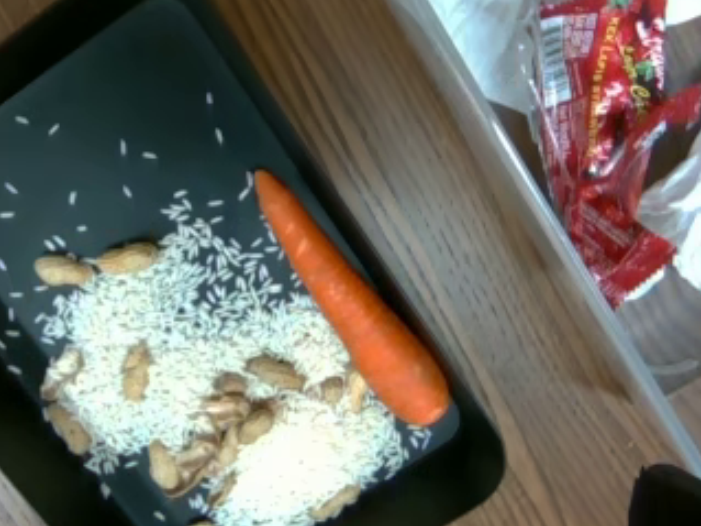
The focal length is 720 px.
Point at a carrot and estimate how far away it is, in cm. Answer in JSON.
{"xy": [394, 362], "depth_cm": 31.1}
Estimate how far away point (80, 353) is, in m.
0.337
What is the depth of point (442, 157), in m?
0.323
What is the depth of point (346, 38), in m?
0.311
